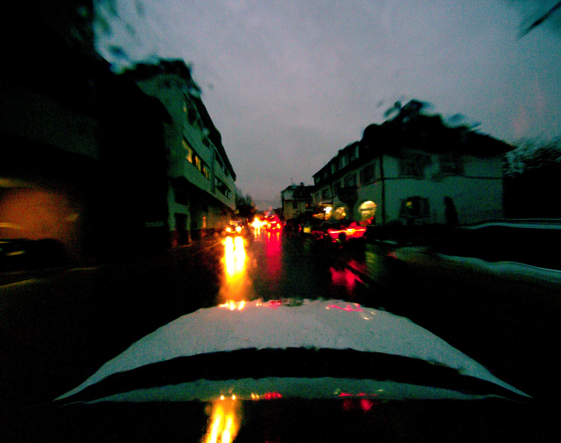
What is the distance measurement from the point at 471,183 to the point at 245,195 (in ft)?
121

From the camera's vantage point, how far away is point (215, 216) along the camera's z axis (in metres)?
26.3

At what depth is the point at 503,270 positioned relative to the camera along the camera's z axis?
2.29 meters

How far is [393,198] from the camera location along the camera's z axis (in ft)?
58.6

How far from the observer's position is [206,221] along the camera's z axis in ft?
72.0

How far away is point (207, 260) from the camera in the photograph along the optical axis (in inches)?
778

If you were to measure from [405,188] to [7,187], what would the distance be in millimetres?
23272

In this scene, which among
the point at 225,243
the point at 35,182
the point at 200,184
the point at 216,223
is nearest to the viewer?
the point at 35,182

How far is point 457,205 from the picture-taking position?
62.2 ft

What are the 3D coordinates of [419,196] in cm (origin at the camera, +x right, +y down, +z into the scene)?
(1181, -203, 1831)

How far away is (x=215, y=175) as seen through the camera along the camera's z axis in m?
22.3

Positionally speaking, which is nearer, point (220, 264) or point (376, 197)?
point (220, 264)

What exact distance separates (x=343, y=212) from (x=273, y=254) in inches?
712

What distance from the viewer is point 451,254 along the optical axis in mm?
3117

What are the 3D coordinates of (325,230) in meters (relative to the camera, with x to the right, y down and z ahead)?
(2.03, 0.52, 10.40)

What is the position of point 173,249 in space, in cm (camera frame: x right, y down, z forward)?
(-674, 177, 1269)

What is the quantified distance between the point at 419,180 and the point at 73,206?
883 inches

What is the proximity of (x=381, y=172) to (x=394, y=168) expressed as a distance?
1.06 meters

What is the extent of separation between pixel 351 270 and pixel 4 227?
43.0 feet

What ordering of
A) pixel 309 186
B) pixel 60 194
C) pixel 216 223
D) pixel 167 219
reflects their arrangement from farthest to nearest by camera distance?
pixel 309 186
pixel 216 223
pixel 167 219
pixel 60 194

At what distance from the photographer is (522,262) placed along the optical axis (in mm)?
2177

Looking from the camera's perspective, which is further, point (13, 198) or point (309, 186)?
point (309, 186)

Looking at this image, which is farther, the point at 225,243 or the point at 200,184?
the point at 225,243
